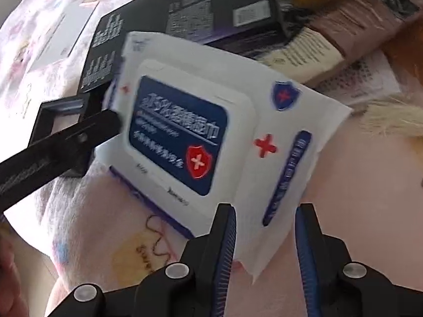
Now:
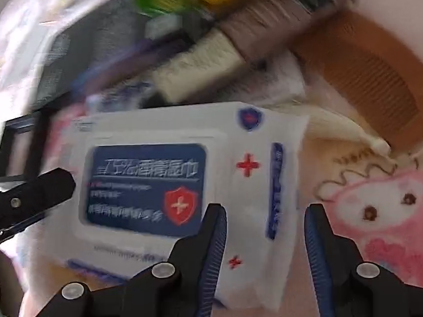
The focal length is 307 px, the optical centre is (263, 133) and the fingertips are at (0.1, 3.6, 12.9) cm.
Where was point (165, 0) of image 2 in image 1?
out of view
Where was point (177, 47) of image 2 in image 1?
[268, 39]
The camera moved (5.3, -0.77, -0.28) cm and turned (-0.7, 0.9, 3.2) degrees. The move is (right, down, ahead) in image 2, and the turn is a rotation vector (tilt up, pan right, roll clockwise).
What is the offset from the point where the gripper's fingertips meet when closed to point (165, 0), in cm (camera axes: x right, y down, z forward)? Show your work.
Match in image 1: out of view, so can't triangulate
Depth ≈ 17.3 cm
Right of the camera ≈ -6.2 cm
Down from the camera ≈ -8.3 cm
Offset = (right, down, depth) − fingertips = (-6.2, -8.3, 17.3) − (0.1, 3.6, 12.9) = (-6.3, -11.9, 4.4) cm
Between the fingers? no
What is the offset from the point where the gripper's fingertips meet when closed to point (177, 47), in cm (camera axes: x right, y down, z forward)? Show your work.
Match in image 1: (268, 39)
Lens distortion: small
Corrected for the turn = (268, 39) rotated by (0.7, -0.9, -3.2) degrees = (258, 35)
Disparity in x = 258 − 177 = 81 px
Pixels from centre = 258 − 263 = -5 px
Depth = (focal length × move right − pixels from centre × move ahead) ÷ disparity = (307 × 5.3 − (-5) × (-0.28)) ÷ 81 = (1627.1 − 1.4) ÷ 81 = 1625.7 ÷ 81 = 20.1 cm
Right of the camera ≈ -6.0 cm
Down from the camera ≈ -5.9 cm
Offset = (right, down, depth) − fingertips = (-6.0, -5.9, 20.1) − (0.1, 3.6, 12.9) = (-6.1, -9.5, 7.2) cm
Between the fingers? no
